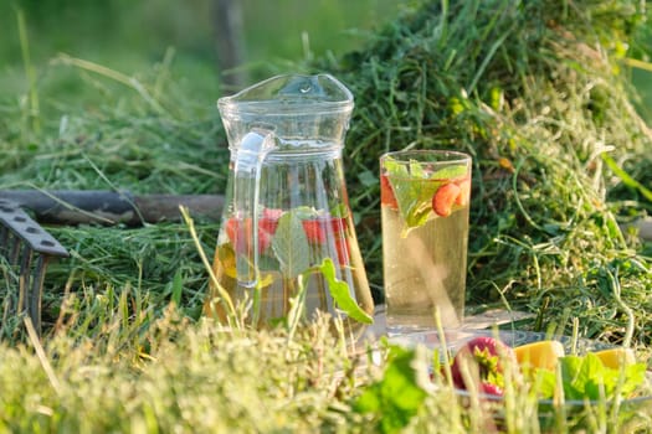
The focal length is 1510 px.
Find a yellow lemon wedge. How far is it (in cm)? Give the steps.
Position in the image: (539, 355)
Edge pixels: (517, 356), (564, 352)
Size in pixels = √((564 − 517)² + (356 − 352)²) = 47 px
Real size ≈ 3.7 cm
Distance = focal length × real size ÷ size in pixels = 1510 × 3.7 ÷ 47 = 118.9 cm
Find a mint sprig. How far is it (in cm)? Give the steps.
Position in the image: (417, 189)
Edge pixels: (399, 212), (452, 165)
Size in pixels = √((452 − 399)² + (212 − 165)²) = 71 px
Real size ≈ 6.2 cm
Distance = focal length × real size ÷ size in pixels = 1510 × 6.2 ÷ 71 = 131.9 cm
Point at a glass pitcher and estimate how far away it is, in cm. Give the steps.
Position in the image: (287, 201)
Edge pixels: (285, 315), (289, 75)
Size in pixels = √((289 − 285)² + (315 − 75)²) = 240 px
Real size ≈ 20.1 cm
Distance = focal length × real size ÷ size in pixels = 1510 × 20.1 ÷ 240 = 126.5 cm
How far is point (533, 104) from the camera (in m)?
1.715
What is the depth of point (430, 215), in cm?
131.3
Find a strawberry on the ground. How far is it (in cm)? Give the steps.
Position in the image: (482, 363)
Edge pixels: (452, 378), (512, 350)
Size in pixels = √((512 − 452)² + (378 − 350)²) = 66 px
Real size ≈ 5.0 cm
Distance = focal length × real size ÷ size in pixels = 1510 × 5.0 ÷ 66 = 114.4 cm
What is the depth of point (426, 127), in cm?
163.7
